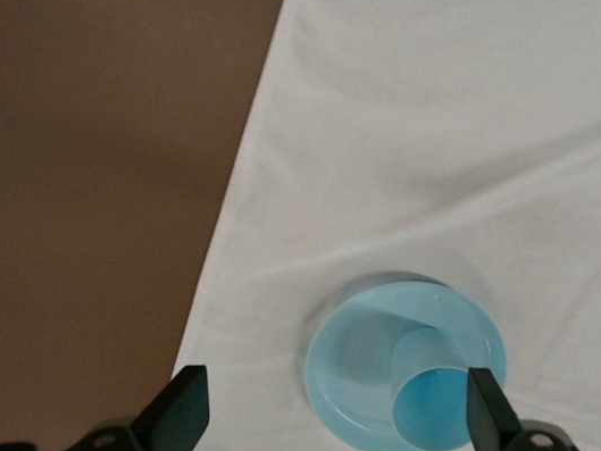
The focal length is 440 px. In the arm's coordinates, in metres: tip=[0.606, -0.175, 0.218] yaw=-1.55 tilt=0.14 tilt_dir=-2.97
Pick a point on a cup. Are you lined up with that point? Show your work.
Cup: pixel (433, 393)
Where the gripper would land: (347, 237)
Offset right in the image ≈ 0.071 m
Offset up in the image ≈ -0.134 m
Image right, in the arm's axes = (cos(yaw), sin(yaw)) = (cos(-1.55), sin(-1.55)) = (0.021, -1.000)
Image up, in the arm's axes = (-sin(yaw), cos(yaw)) = (1.000, 0.021)
Move = offset right · image right + offset up · image up = 0.071 · (0.021, -1.000) + (-0.134) · (1.000, 0.021) = (-0.133, -0.074) m
Target = tip + move = (0.606, -0.175) + (-0.133, -0.074) = (0.473, -0.249) m
Distance to move = √((-0.133)² + (-0.074)²) = 0.152 m
Lined up (within 0.02 m)? 0.152 ≥ 0.02, so no
